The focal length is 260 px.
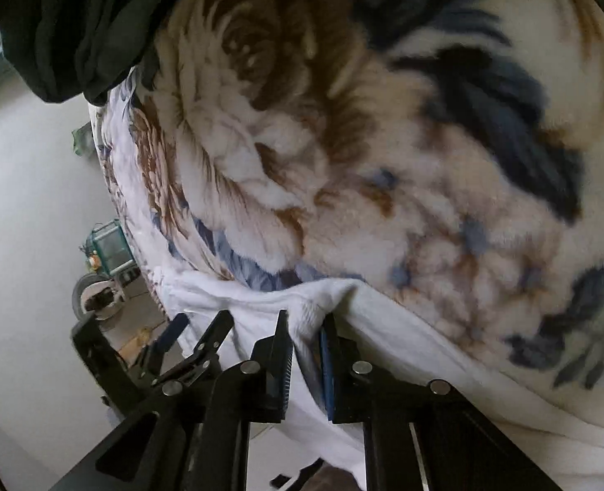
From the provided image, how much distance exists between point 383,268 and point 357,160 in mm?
49

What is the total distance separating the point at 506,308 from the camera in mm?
74

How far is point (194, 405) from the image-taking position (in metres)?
0.064

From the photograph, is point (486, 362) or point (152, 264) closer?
point (486, 362)

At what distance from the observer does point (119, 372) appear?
0.517ft

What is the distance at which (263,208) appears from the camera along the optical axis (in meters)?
0.149

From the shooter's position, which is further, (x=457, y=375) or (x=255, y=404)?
(x=457, y=375)

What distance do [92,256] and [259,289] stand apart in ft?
5.775

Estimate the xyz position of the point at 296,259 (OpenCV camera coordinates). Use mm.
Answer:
(-3, 8, 150)

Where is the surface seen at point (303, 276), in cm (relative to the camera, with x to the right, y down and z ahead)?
(0.1, 1.9, 15.4)

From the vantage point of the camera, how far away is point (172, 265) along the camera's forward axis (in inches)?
14.56

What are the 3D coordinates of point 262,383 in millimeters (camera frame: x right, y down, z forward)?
(-13, 46, 75)

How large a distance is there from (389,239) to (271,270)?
0.095 metres

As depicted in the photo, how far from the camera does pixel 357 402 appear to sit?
68 mm

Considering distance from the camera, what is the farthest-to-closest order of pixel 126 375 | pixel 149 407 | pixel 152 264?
pixel 152 264 → pixel 126 375 → pixel 149 407

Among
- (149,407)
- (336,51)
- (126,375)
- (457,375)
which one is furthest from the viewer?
(126,375)

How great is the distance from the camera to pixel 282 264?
6.39 inches

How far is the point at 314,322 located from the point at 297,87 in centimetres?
11.2

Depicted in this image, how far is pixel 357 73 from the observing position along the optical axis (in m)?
0.076

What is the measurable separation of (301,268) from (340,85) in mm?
102

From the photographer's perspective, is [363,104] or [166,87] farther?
[166,87]

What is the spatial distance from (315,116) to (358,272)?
7.5 centimetres

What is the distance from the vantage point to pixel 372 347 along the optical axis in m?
0.130
